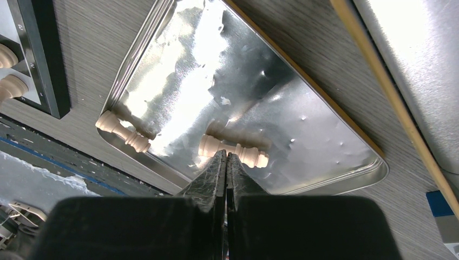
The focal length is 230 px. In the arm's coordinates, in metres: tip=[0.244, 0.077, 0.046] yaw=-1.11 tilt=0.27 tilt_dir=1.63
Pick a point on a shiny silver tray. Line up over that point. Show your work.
Shiny silver tray: at (208, 81)
Going straight down, the gripper lands at: (238, 120)
Error right in the picture ≈ -0.022 m
Error up in the picture ≈ 0.031 m
Picture right, in the arm's axes = (cos(yaw), sin(yaw)) = (cos(-1.11), sin(-1.11)) = (0.445, -0.896)
Picture up, in the arm's axes = (-sin(yaw), cos(yaw)) = (0.896, 0.445)
Move = error right × picture right + error up × picture up = -0.022 × (0.445, -0.896) + 0.031 × (0.896, 0.445) = (0.018, 0.034) m
New position = tip + move = (0.244, 0.077) + (0.018, 0.034) = (0.262, 0.111) m
Length of the move = √(0.018² + 0.034²) = 0.038 m
Already lined up (within 0.02 m)? 0.038 ≥ 0.02, so no
